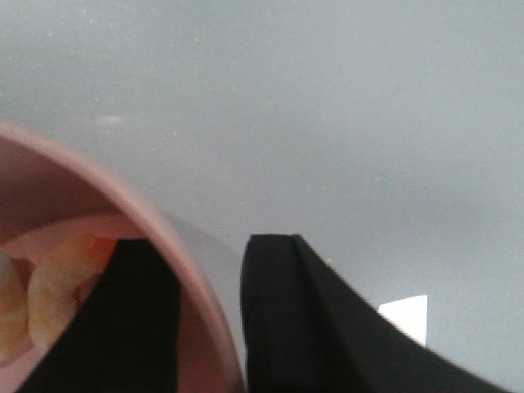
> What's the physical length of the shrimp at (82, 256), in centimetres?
3.6 centimeters
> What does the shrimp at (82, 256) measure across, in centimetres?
1.4 centimeters
